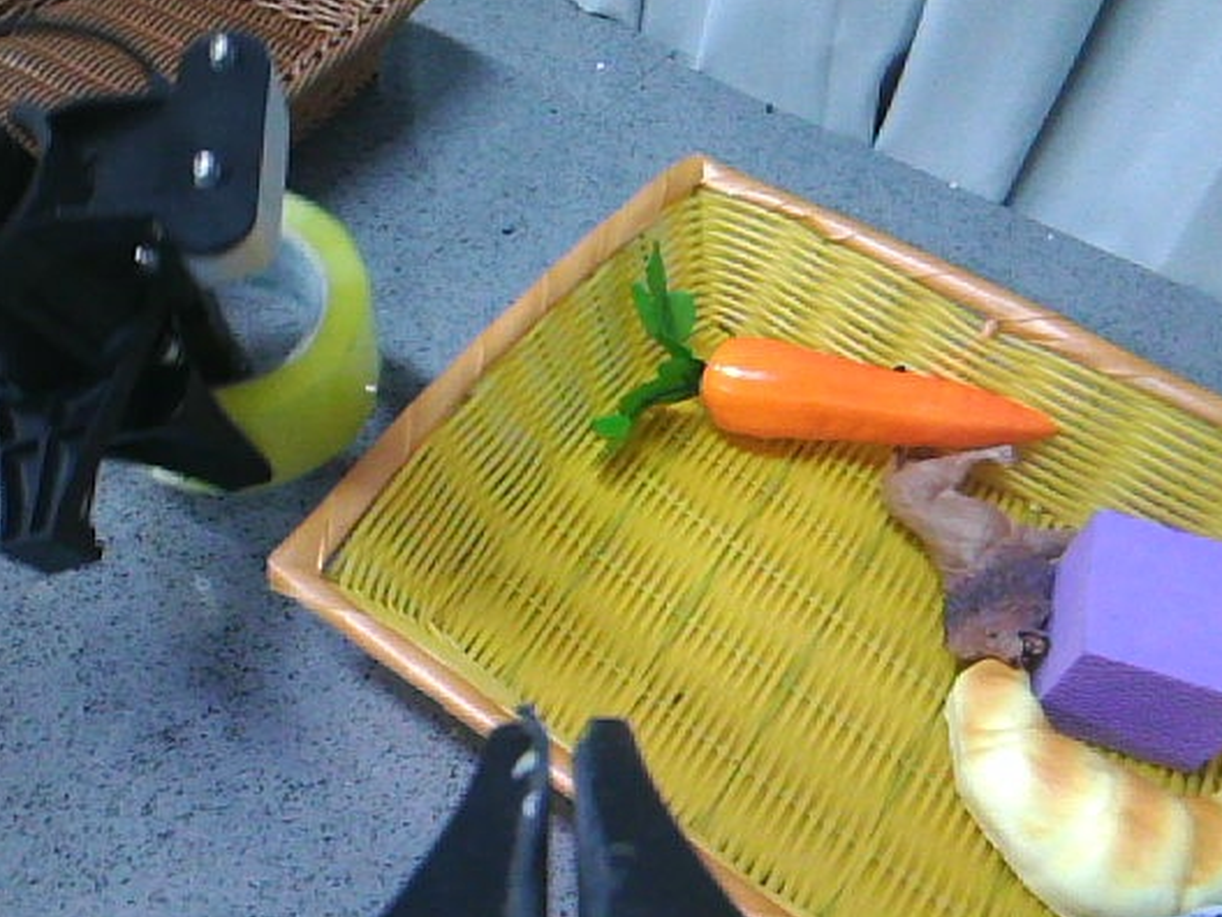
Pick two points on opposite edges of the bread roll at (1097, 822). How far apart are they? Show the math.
Physical size ≈ 5.3 cm
Edges: (1055, 914), (1126, 763)
Apparent size = √((1126 − 1055)² + (914 − 763)²) = 167 px
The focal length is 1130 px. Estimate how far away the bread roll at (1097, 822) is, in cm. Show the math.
Depth = focal length × physical size ÷ apparent size = 1130 × 5.3 ÷ 167 = 35.9 cm
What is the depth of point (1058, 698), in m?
0.395
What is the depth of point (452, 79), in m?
0.648
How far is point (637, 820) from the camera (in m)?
0.090
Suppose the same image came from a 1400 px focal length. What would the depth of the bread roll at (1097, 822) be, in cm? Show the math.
Depth = focal length × physical size ÷ apparent size = 1400 × 5.3 ÷ 167 = 44.4 cm
